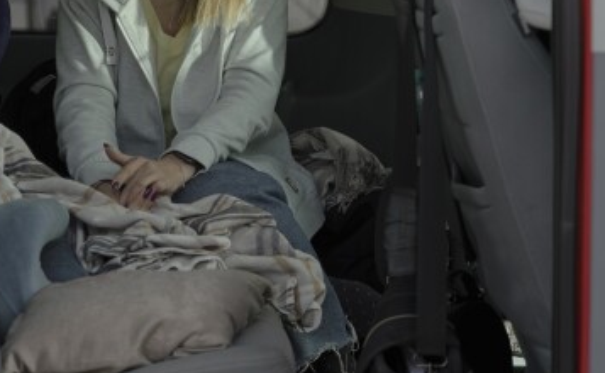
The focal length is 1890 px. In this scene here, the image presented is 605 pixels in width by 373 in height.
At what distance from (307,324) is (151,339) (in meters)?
0.42

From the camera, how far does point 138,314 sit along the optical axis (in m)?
3.05

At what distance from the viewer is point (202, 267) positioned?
11.0ft

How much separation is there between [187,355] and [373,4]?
1711mm

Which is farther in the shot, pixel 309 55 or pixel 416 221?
pixel 309 55

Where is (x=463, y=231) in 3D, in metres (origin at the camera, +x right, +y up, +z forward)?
(0.29, -0.08, 3.39)

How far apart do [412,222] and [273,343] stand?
0.46 meters

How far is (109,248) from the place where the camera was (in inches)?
133

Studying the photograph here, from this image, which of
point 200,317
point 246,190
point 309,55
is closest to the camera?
point 200,317

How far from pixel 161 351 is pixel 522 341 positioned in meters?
0.58

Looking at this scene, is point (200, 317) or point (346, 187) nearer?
point (200, 317)

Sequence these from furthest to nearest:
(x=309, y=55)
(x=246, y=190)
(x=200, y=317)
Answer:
(x=309, y=55) > (x=246, y=190) > (x=200, y=317)

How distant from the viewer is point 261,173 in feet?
12.3

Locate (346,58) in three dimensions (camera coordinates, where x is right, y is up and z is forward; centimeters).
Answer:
(11, 31, 456)

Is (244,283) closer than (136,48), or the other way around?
(244,283)

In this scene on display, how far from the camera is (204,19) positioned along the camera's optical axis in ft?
12.8

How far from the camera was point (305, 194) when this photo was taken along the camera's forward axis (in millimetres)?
3870

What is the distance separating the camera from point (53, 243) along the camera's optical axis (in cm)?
340

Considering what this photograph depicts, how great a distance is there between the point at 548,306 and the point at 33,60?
2089mm

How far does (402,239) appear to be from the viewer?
11.3 ft

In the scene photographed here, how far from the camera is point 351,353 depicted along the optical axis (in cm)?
360

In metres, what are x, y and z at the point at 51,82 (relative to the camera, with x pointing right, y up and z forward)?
(-0.59, 0.24, 4.42)

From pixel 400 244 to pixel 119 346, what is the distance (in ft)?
2.21
